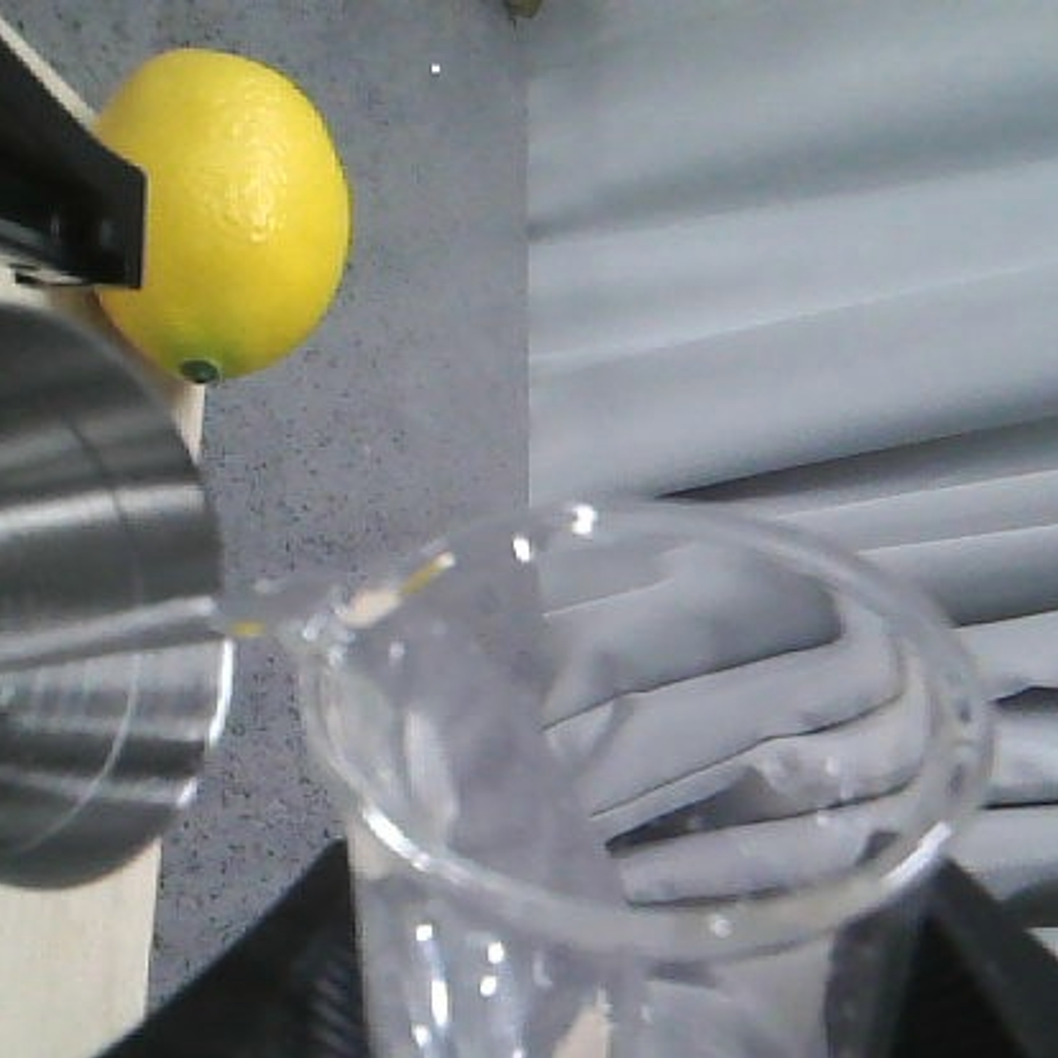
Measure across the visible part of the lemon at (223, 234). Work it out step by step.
Physical size ≈ 7.8 cm
Opposite edges: (223, 54), (223, 376)
Size in the image = 376 − 54 = 322 px
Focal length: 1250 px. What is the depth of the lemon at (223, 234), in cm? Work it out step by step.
Distance = focal length × physical size / size in the image = 1250 × 7.8 / 322 = 30.3 cm
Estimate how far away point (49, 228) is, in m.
0.179
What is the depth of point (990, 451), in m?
0.680
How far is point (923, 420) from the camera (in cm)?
67.2
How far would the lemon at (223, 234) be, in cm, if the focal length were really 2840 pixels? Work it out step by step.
Distance = focal length × physical size / size in the image = 2840 × 7.8 / 322 = 68.8 cm
